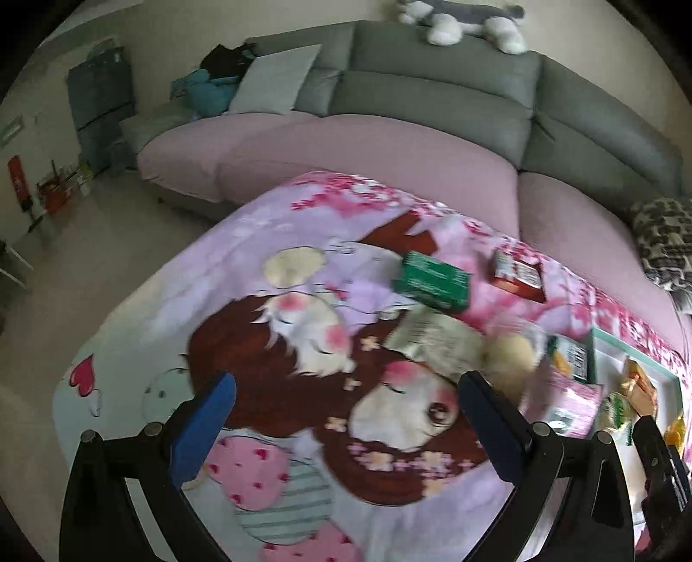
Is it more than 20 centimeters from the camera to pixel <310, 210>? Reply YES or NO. YES
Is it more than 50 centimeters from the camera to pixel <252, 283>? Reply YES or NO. NO
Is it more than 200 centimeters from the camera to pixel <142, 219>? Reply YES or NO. NO
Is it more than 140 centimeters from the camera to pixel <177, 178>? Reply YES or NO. NO
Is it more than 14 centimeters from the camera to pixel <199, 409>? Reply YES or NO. NO
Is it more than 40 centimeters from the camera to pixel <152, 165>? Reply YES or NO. YES
